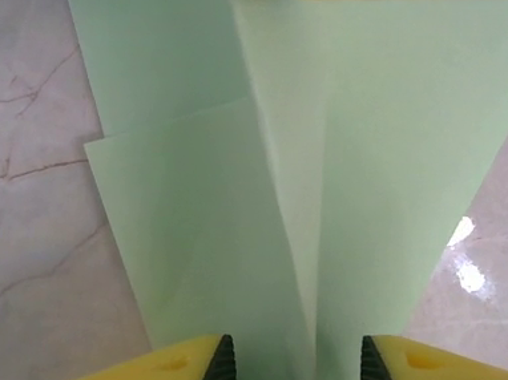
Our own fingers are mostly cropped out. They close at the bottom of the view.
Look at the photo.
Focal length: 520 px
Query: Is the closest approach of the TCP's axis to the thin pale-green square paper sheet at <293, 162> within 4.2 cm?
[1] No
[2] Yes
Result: 2
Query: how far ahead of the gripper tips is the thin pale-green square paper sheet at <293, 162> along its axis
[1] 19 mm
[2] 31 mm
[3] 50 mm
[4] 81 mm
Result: 1
